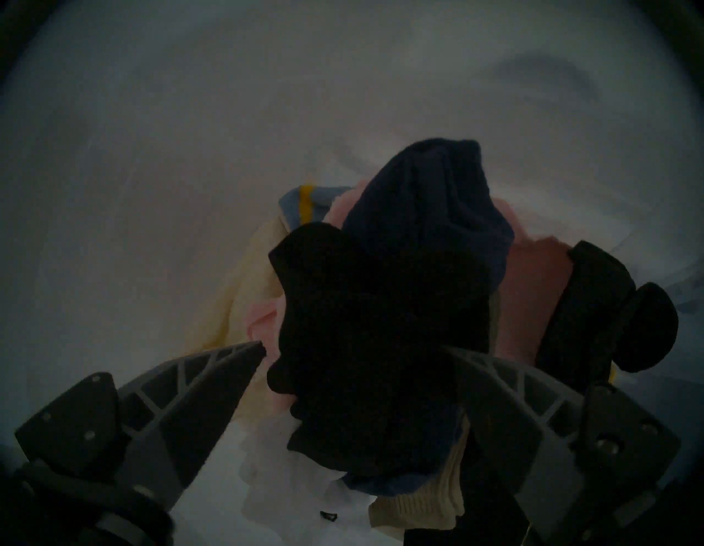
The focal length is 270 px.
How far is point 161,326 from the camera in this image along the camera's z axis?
0.376 meters

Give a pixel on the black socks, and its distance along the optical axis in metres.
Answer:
[361,325], 0.102 metres

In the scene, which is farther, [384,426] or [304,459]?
[304,459]

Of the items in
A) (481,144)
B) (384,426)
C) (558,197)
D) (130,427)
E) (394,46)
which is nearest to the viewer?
(130,427)

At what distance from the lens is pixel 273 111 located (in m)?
0.419

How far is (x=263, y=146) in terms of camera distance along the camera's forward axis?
407mm

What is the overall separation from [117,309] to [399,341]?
0.440m

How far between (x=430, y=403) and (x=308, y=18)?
607 mm

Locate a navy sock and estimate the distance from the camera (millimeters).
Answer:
(437,197), 120 millimeters

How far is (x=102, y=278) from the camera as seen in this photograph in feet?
1.115

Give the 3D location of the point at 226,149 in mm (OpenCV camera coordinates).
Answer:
(-191, -188, 391)

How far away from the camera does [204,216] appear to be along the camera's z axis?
389 mm

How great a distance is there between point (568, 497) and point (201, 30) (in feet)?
2.033

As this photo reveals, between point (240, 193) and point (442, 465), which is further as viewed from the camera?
point (240, 193)

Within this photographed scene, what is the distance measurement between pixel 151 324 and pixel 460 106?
1.677ft

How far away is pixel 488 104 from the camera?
0.875 feet

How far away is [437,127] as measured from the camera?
0.286 metres

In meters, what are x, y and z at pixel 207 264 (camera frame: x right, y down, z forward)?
(-0.212, -0.011, 0.385)

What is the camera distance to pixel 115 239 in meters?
0.344
